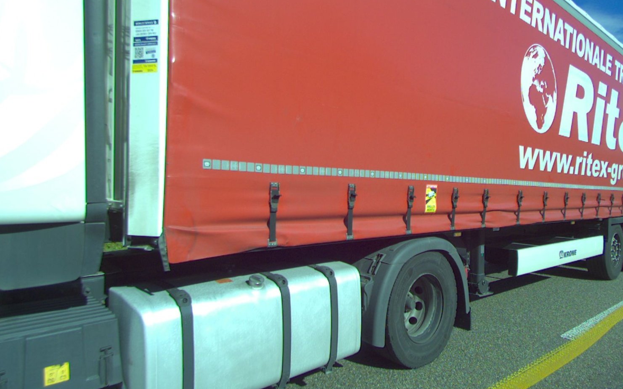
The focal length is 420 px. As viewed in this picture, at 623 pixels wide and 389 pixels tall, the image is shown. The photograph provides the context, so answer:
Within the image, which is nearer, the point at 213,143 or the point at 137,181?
the point at 137,181

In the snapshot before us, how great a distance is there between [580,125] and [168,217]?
5691 mm

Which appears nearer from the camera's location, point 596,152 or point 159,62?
point 159,62

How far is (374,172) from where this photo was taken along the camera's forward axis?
301 centimetres

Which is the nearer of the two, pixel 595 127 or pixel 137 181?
pixel 137 181

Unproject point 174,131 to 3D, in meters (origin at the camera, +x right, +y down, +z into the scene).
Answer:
(-0.73, -0.32, 2.25)

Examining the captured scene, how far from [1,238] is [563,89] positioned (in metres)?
5.92

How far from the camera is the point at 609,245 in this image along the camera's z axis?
6.82 metres

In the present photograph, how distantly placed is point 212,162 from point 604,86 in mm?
6413

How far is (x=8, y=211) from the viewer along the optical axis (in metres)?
1.82

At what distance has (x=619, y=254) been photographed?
6986 mm

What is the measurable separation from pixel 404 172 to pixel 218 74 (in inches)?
61.4

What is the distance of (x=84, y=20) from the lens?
6.43 feet

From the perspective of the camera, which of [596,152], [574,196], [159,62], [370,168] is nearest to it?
[159,62]

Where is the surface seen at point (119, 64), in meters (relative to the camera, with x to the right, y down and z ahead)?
(-0.90, -0.59, 2.00)

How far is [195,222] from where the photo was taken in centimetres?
225

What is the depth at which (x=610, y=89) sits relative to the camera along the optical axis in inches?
250

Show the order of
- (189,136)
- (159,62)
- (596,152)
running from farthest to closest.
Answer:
1. (596,152)
2. (189,136)
3. (159,62)

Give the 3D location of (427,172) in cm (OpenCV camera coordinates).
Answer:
(103, -19, 367)

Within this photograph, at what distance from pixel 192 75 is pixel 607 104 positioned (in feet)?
21.9

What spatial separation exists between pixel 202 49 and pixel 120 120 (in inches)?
22.2

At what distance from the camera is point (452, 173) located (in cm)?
368

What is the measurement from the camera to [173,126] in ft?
7.42
